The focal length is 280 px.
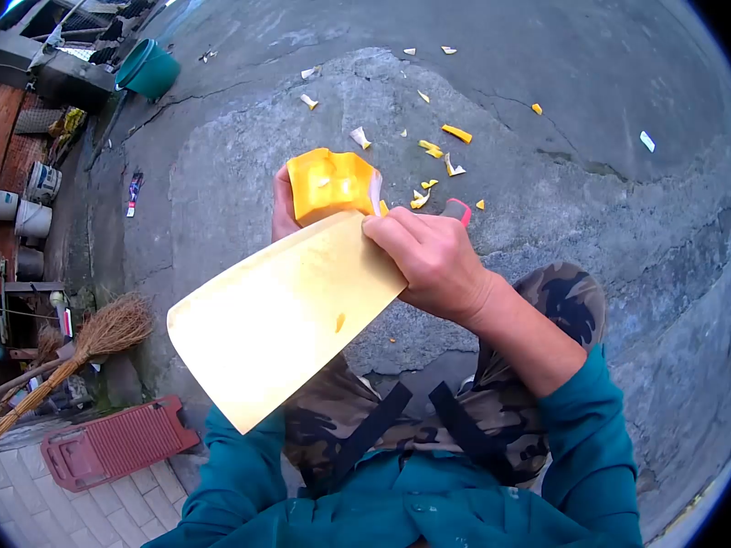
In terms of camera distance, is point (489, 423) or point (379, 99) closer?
point (489, 423)

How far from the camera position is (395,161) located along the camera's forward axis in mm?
606

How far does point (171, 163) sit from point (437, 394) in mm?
1056

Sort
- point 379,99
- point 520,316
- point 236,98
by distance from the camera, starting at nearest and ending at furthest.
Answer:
point 520,316
point 379,99
point 236,98

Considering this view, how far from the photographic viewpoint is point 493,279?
22.7 centimetres

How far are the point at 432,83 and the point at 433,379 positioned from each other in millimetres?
722

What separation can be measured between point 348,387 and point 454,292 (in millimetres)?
223

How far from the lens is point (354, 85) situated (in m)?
0.63

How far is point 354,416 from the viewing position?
0.34 meters

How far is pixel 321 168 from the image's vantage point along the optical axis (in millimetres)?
236

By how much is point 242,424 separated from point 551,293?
1.031 feet

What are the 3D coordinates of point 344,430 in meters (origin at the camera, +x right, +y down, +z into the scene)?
(-0.026, 0.207, 0.331)

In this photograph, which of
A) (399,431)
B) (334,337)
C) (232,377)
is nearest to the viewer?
(232,377)

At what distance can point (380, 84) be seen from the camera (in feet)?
2.01

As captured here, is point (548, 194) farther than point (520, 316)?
Yes

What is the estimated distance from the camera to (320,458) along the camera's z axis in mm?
322

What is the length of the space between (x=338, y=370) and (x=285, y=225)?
0.21m

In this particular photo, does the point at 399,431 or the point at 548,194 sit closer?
the point at 399,431

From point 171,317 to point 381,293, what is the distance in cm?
13.5

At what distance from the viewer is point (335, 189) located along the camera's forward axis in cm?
23.3

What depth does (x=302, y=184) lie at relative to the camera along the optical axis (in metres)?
0.23

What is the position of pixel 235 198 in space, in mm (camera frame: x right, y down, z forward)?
(-355, -207, 697)

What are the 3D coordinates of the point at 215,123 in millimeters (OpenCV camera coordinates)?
(-494, -506, 743)
